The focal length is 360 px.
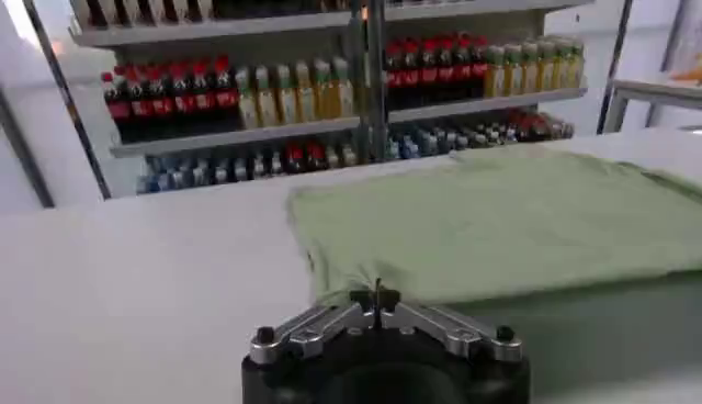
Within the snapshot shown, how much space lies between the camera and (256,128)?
133.2cm

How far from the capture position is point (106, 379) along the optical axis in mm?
316

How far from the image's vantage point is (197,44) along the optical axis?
1.444m

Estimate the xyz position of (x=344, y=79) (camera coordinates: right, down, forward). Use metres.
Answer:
(-0.027, -0.474, 1.350)

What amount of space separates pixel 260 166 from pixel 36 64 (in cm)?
127.9

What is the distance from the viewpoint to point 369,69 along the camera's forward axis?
1245 millimetres

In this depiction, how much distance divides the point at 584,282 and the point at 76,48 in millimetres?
2027

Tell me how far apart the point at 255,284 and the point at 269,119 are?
103.0cm

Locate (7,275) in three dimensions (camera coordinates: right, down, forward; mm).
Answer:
(-448, 88, 468)

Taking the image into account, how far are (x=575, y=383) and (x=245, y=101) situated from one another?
1.279 metres

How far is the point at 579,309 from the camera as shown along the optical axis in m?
0.346

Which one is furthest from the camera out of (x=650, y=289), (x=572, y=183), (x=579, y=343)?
(x=572, y=183)

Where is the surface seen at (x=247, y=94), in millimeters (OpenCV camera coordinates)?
(-377, -403, 1302)

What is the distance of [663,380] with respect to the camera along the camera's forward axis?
0.277m

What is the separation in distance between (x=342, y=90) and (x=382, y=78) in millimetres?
178

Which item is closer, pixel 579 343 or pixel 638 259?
pixel 579 343

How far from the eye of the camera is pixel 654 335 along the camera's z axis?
31.4 cm

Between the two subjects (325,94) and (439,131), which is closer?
(325,94)

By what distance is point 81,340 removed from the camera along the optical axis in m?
0.357

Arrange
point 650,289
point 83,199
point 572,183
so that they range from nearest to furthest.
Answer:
point 650,289
point 572,183
point 83,199

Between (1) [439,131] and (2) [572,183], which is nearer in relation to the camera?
(2) [572,183]

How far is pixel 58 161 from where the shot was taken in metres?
1.876

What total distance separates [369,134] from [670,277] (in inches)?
42.21
